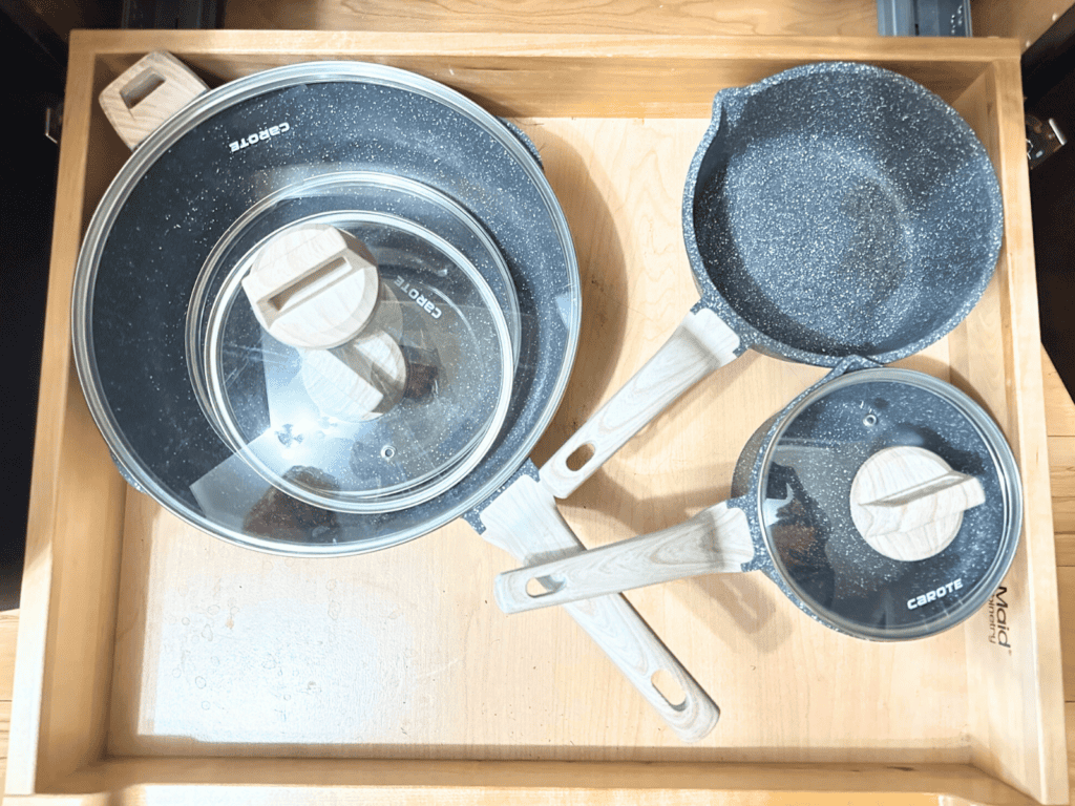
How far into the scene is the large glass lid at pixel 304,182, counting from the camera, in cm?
Around 56.6 cm

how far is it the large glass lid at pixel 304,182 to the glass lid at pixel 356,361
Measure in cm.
Around 14.1 cm

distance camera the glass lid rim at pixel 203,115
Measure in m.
Around 0.530 m

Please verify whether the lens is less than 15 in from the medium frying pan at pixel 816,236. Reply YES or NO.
NO

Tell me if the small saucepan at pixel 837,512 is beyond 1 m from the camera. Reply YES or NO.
NO

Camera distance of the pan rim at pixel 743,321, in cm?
Around 50.9 cm

